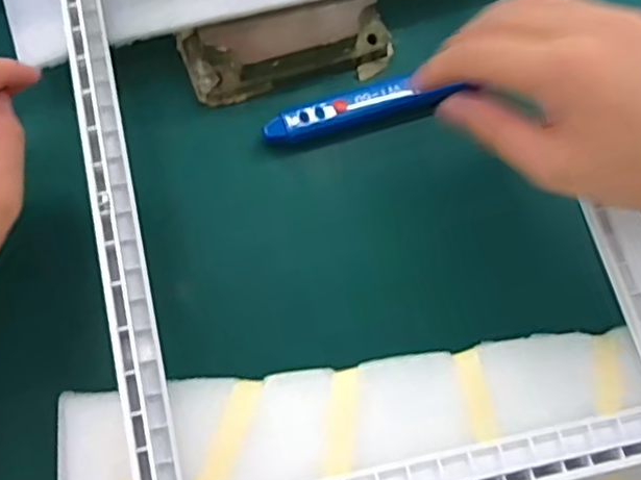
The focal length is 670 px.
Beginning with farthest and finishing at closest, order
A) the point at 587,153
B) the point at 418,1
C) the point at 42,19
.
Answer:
the point at 418,1
the point at 42,19
the point at 587,153

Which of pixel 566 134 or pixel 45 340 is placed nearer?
pixel 566 134

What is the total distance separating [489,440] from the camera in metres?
0.338

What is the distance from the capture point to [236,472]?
31.6 cm

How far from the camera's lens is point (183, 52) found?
400 millimetres

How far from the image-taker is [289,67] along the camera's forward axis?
394 mm

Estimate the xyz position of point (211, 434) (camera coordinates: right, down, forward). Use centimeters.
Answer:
(-5.3, 9.2, 31.9)

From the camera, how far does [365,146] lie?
16.21 inches

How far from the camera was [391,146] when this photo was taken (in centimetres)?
41.2

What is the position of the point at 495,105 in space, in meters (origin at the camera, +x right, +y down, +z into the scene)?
(0.082, -0.065, 0.330)

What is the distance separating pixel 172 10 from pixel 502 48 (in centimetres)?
18.2

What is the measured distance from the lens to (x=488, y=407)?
0.343m

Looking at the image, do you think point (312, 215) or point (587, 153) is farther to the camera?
point (312, 215)

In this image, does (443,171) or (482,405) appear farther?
(443,171)

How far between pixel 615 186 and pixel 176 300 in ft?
0.719

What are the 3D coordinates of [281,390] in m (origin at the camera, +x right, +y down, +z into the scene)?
(-0.020, 0.074, 0.336)

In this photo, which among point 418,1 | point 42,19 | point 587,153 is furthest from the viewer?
point 418,1

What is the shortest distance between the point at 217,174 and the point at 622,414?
241 millimetres

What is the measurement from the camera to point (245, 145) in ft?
1.322

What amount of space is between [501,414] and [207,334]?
0.151m

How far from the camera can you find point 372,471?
32.4 cm

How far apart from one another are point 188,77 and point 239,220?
96 mm
